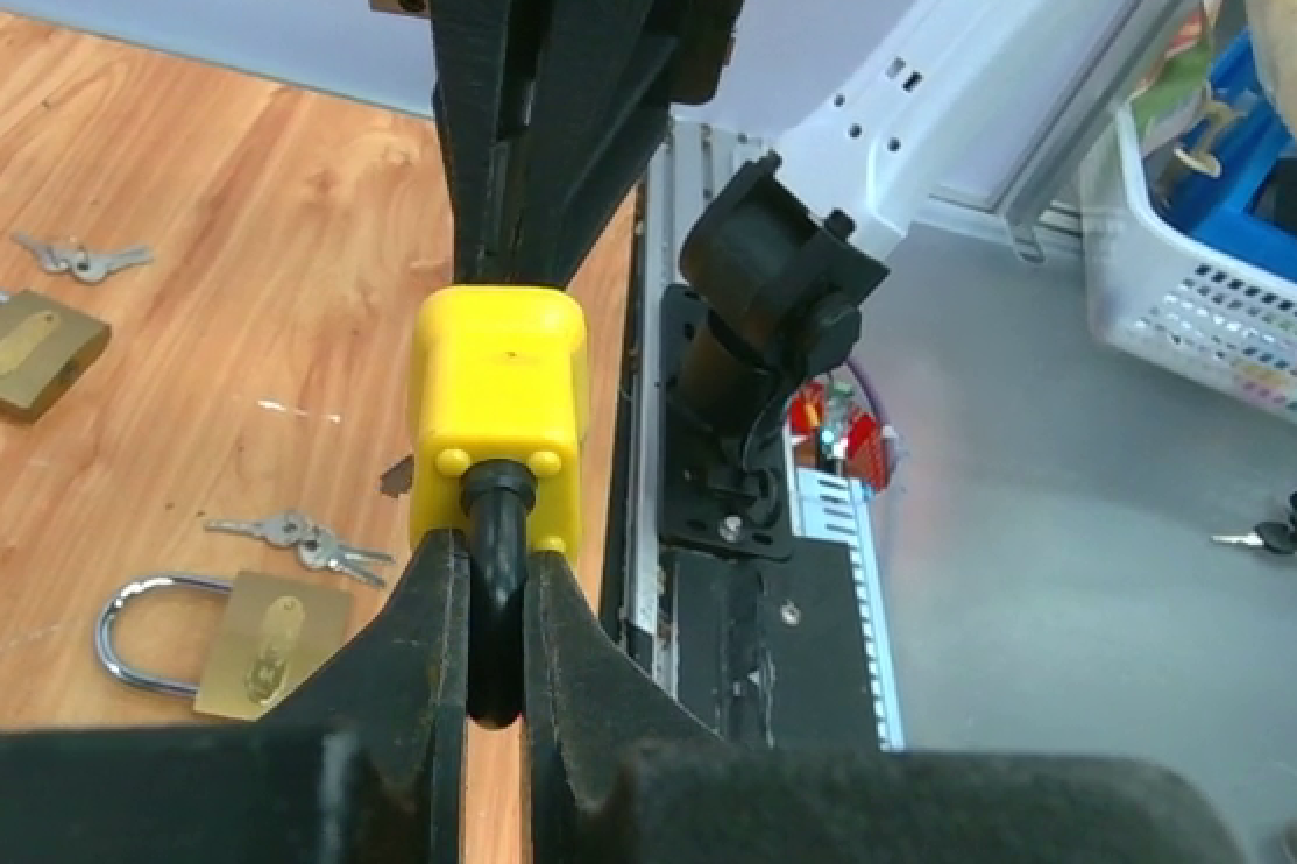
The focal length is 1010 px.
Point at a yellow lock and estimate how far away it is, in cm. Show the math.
Location: (501, 408)
Edge pixels: (410, 421), (587, 421)
Size in the image = 587 - 410 = 177 px
Actual size: about 2.5 cm
Distance = focal length * actual size / size in the image = 1010 * 2.5 / 177 = 14.3 cm
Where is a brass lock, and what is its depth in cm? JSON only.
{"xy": [36, 343], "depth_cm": 48.5}
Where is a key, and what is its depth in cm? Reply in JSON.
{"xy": [282, 529], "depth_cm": 46.3}
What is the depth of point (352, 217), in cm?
62.3
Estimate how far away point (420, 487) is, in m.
0.142
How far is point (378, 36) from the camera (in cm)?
76.0
